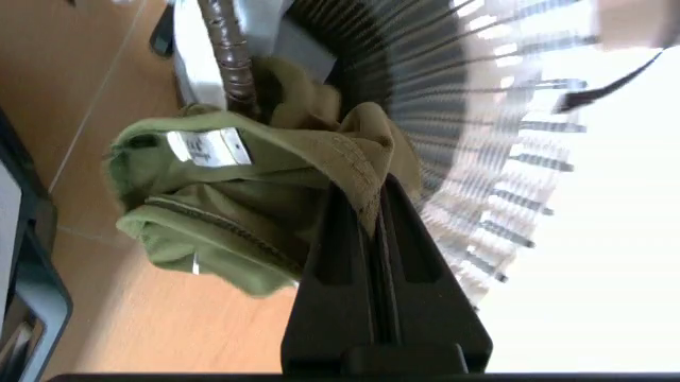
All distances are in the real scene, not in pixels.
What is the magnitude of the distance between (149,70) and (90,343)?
46.8 centimetres

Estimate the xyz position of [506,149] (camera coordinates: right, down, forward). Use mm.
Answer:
(177, -43, 361)

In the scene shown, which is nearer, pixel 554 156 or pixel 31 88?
pixel 554 156

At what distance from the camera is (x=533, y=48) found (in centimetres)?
34.4

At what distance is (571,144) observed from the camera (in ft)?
1.044

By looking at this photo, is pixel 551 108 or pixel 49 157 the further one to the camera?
pixel 49 157

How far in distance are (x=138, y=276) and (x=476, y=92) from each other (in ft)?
1.950

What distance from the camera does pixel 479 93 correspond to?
0.393m

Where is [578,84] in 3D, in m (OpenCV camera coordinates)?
(0.221, -0.097, 0.315)

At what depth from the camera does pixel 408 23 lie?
446 mm

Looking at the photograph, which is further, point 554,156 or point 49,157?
point 49,157

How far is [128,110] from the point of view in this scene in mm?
524

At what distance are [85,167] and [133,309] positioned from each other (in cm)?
25.7

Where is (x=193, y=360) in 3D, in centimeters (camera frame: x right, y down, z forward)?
(-27.6, 33.0, 66.6)

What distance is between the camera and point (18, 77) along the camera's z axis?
461 millimetres

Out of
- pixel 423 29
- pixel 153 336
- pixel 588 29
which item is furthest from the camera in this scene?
pixel 153 336

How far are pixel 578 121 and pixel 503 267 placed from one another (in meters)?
0.154

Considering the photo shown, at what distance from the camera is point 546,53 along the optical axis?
13.17 inches

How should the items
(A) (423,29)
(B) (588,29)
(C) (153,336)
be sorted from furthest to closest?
(C) (153,336)
(A) (423,29)
(B) (588,29)

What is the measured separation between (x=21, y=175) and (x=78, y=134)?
216 millimetres

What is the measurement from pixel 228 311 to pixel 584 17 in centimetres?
68.2

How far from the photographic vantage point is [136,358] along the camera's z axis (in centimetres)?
62.6

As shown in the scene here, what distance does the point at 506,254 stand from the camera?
34.5 centimetres
